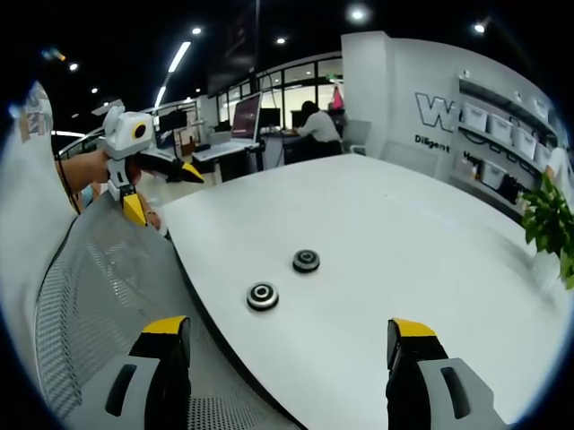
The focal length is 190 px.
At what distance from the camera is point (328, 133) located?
192.9 centimetres

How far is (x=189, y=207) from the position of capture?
1.653ft

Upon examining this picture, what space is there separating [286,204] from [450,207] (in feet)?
1.991

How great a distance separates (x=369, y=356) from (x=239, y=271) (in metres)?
0.233

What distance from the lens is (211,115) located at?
3931 mm

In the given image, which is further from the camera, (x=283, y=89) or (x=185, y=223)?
(x=283, y=89)

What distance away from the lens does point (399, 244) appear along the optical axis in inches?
13.86

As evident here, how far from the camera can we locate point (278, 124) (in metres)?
2.370

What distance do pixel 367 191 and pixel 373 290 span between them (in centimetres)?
41.3

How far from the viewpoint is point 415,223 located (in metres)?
0.420

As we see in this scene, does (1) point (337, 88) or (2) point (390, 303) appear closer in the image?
(2) point (390, 303)

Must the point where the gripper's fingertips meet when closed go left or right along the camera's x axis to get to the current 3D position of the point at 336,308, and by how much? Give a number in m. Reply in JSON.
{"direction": "right", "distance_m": 0.061}

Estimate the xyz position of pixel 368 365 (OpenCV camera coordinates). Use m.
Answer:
(0.091, 0.161, 0.162)

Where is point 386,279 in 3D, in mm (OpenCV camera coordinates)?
(160, 86, 276)

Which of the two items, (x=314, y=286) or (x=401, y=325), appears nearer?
(x=401, y=325)

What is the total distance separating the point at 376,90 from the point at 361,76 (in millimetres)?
273

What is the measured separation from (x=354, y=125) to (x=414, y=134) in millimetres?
763

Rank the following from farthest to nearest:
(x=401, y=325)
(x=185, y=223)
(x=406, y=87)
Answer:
(x=406, y=87)
(x=185, y=223)
(x=401, y=325)

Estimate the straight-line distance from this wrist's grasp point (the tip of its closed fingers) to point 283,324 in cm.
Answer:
11.3

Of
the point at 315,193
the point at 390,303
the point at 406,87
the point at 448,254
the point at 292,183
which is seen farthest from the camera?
the point at 406,87

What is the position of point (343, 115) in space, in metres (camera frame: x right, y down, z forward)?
(0.679, -1.399, 1.998)

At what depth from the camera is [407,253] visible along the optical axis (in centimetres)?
32.5

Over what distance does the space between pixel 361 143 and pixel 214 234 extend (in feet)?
7.285

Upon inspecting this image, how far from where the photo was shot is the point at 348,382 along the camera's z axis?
149 mm

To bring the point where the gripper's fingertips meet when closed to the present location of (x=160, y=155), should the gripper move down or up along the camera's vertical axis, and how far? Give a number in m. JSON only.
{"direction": "up", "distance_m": 0.178}

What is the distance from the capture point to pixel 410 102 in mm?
1506

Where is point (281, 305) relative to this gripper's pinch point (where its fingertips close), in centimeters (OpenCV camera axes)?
(-1.5, 4.6, 11.9)
